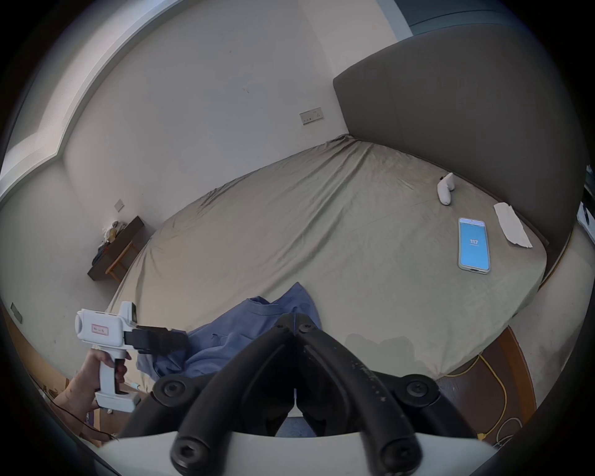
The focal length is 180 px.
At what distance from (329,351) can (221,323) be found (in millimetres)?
327

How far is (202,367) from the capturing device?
238 mm

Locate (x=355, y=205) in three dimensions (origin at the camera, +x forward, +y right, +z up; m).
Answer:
(0.497, 0.172, 0.098)

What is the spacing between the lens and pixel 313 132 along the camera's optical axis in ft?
4.059

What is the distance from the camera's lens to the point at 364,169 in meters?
0.664

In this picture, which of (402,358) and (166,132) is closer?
(402,358)

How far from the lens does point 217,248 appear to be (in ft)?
2.010

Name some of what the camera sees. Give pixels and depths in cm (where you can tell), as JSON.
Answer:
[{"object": "grey headboard", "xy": [467, 107]}, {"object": "phone", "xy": [473, 246]}, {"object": "paper tissue", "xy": [512, 229]}, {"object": "white controller", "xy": [446, 192], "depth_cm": 35.7}]

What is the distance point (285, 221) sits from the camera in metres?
0.569

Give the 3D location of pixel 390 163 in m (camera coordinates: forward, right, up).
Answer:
(0.631, 0.391, 0.315)

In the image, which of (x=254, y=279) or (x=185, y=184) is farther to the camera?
(x=185, y=184)

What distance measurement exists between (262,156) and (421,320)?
1443 mm

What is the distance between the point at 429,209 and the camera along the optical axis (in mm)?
370

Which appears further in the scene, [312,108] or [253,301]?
[312,108]

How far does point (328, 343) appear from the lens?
0.217 feet

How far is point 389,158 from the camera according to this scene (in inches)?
26.55

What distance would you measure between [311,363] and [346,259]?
0.319 m

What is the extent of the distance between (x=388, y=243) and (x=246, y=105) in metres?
1.369
